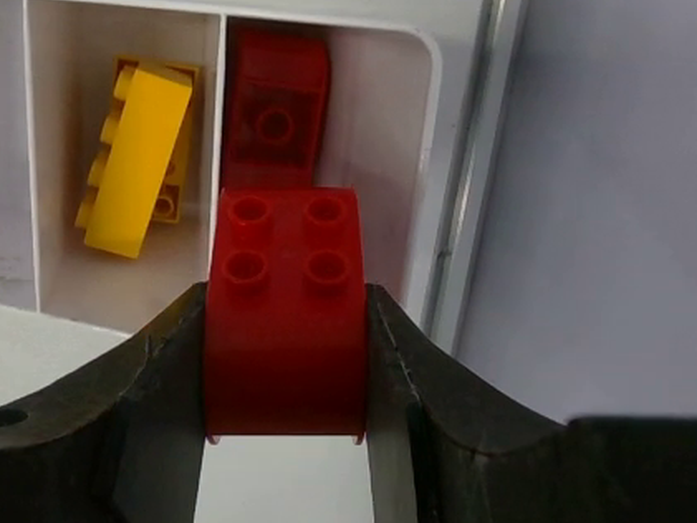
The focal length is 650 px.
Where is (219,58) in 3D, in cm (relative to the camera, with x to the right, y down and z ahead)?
(-3.2, -5.0, 15.5)

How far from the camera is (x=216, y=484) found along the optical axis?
13.70 inches

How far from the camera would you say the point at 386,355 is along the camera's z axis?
0.333 feet

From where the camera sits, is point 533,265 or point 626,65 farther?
point 533,265

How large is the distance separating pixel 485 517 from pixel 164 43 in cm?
23.4

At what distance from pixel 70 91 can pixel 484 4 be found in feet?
0.581

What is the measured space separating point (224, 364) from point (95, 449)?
58 millimetres

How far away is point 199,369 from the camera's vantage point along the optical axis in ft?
0.396

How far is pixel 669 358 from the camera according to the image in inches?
9.11

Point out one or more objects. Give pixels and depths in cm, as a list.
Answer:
- held red brick [285, 270]: 13.8 cm
- yellow brick [143, 156]: 21.3 cm

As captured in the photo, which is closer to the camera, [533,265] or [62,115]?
[62,115]

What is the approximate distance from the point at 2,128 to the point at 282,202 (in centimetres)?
16.3

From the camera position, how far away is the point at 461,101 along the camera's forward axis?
0.297 meters

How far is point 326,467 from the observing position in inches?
14.21

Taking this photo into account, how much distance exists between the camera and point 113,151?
0.687ft

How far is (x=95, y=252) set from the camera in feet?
0.739

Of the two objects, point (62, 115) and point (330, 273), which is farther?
point (62, 115)

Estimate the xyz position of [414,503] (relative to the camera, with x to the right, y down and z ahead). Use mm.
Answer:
(6, 24, 67)
